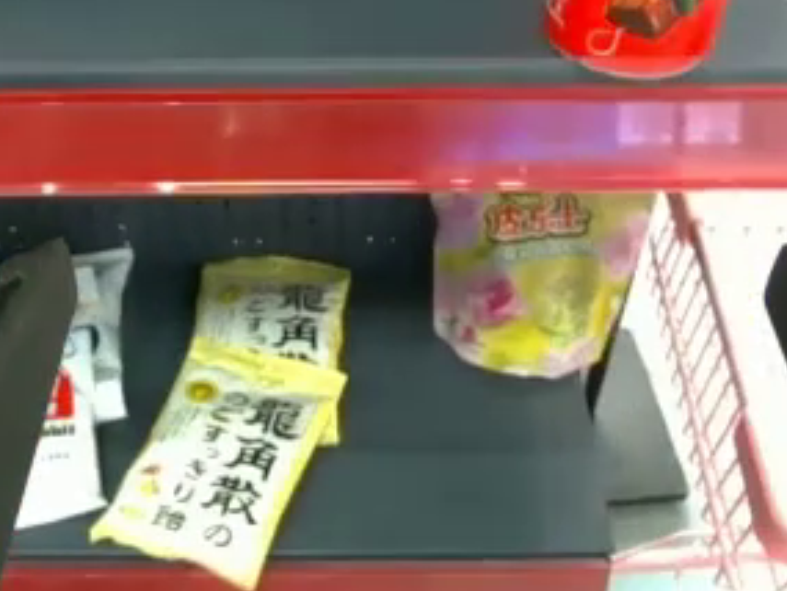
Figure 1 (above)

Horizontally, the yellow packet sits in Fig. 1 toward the left.
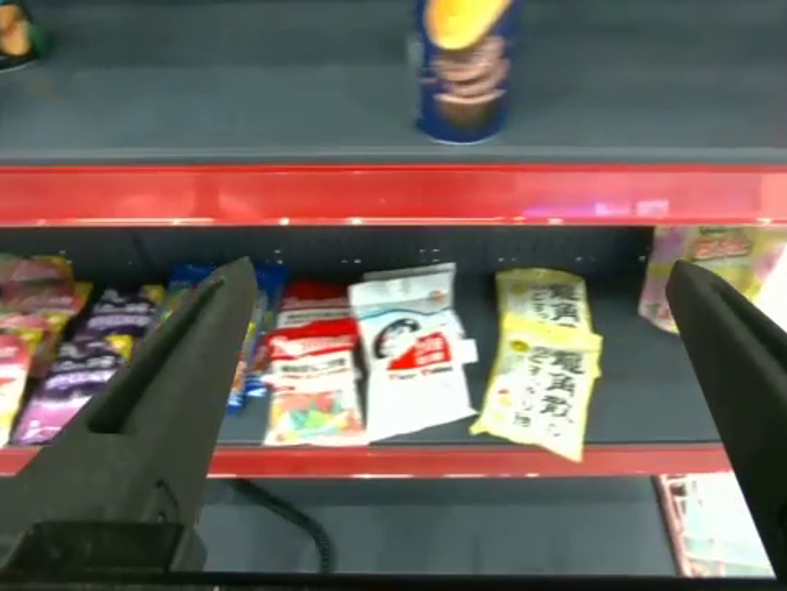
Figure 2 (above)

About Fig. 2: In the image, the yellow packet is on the right.
